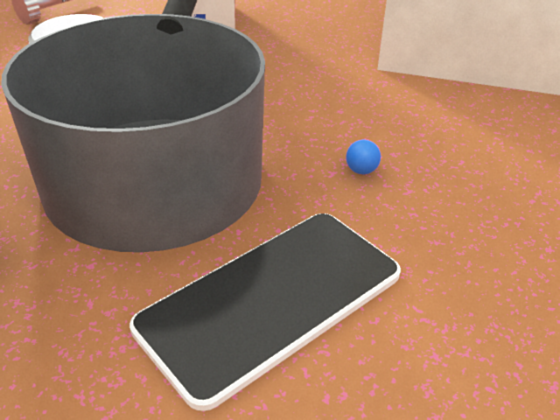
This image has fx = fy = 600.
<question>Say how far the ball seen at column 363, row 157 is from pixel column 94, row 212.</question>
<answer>7.8 inches</answer>
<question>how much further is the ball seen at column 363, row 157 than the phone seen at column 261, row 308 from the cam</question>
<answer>3.9 inches</answer>
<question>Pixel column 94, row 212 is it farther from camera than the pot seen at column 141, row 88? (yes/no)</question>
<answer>no</answer>
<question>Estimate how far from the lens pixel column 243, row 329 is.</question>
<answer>13.3 inches</answer>
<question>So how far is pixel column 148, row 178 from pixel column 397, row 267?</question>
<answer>6.4 inches</answer>
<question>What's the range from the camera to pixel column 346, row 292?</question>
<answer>14.2 inches</answer>
